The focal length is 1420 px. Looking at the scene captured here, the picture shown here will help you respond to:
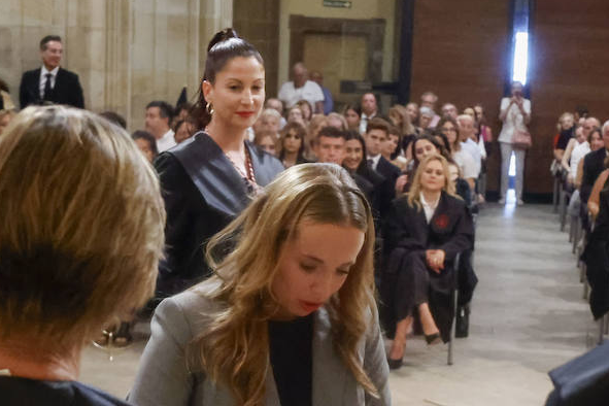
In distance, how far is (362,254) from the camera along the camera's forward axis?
2.82 meters

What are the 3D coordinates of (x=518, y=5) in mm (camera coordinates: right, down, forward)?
(3471, -3190, 23056)

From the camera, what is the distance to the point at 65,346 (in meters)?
1.43

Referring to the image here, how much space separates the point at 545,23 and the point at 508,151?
2.35m

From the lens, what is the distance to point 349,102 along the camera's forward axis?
76.6ft

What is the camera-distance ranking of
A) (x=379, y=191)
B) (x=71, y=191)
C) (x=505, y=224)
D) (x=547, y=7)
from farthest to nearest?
1. (x=547, y=7)
2. (x=505, y=224)
3. (x=379, y=191)
4. (x=71, y=191)

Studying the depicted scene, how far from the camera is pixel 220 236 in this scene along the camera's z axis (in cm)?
298

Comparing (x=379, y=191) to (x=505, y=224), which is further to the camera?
(x=505, y=224)

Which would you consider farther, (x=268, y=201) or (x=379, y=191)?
(x=379, y=191)

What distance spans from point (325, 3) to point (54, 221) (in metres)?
22.3

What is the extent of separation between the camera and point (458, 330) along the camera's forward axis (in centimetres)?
942

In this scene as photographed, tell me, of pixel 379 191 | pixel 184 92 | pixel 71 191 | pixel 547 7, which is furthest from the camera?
pixel 547 7

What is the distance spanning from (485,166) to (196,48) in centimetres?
738

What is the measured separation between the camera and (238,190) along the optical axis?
3.78m

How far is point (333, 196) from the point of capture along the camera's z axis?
2.69 metres

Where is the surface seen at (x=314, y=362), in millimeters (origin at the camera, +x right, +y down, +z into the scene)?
(20, 310, 2759)

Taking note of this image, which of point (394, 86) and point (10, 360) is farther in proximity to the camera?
point (394, 86)

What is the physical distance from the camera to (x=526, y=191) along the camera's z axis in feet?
74.8

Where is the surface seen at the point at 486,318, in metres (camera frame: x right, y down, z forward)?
(1.38, 0.88, 10.70)

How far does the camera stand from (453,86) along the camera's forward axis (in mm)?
23086

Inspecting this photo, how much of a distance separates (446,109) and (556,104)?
7005 mm

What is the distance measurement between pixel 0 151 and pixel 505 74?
72.3 ft

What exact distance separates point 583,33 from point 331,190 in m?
20.9
